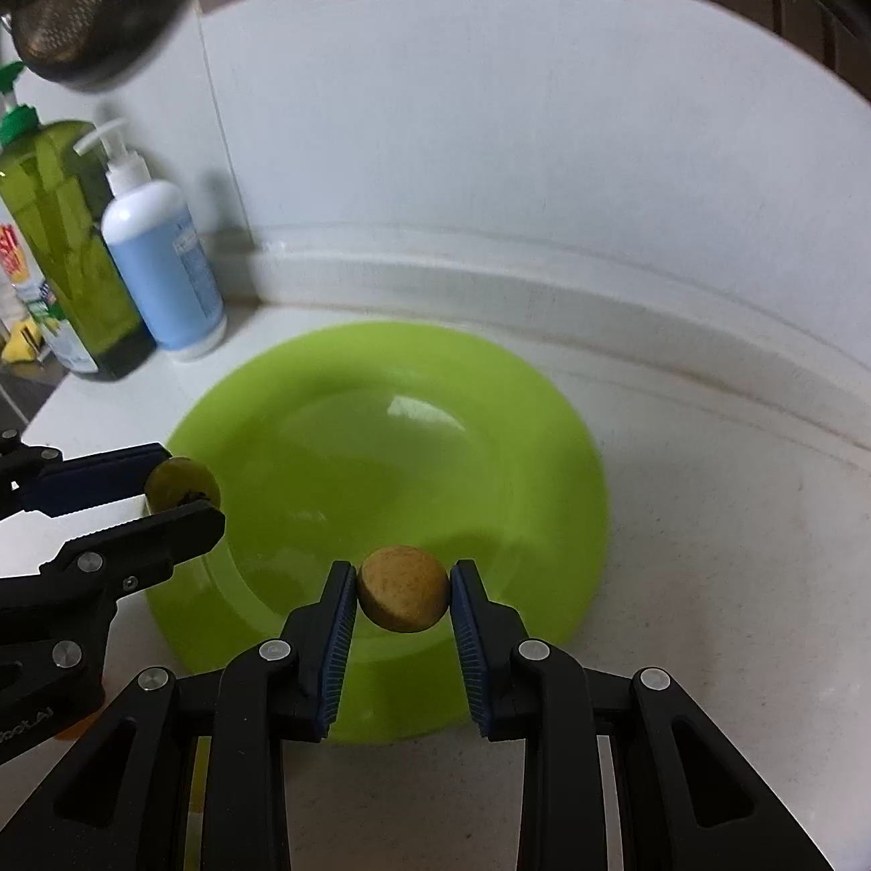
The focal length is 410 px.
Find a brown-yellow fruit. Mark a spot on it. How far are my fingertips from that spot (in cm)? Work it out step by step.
Where the fingertips would meet: at (405, 574), depth ≈ 12.9 cm
Brown-yellow fruit: at (402, 585), depth ≈ 10.9 cm
Forward = object depth - fingertip depth = 10.9 - 12.9 = -2.0 cm
Right of the fingertips ≈ -0.1 cm
Down from the fingertips ≈ -0.2 cm
Total distance = sqrt(forward^2 + right^2 + down^2) = sqrt((-2.0)^2 + (-0.1)^2 + (-0.2)^2) = 2.0 cm
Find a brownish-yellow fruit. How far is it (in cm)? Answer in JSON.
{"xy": [179, 479], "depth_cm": 12.5}
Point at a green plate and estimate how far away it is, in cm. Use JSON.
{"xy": [354, 439], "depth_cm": 21.2}
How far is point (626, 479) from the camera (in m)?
0.193
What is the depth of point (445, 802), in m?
0.117
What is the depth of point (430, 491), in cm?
19.2
